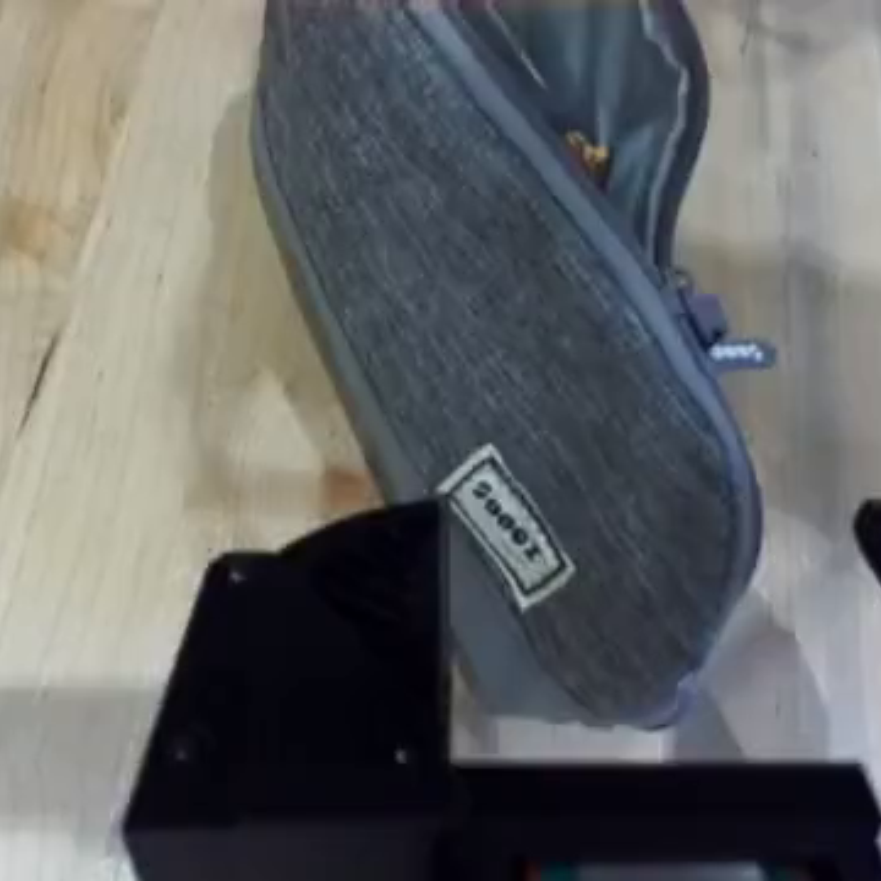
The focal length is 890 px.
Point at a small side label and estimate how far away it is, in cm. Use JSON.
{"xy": [493, 505], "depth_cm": 21.3}
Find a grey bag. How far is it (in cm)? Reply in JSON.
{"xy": [475, 133], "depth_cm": 19.4}
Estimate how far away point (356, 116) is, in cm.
21.8
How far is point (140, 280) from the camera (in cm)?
26.0
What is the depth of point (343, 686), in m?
0.117
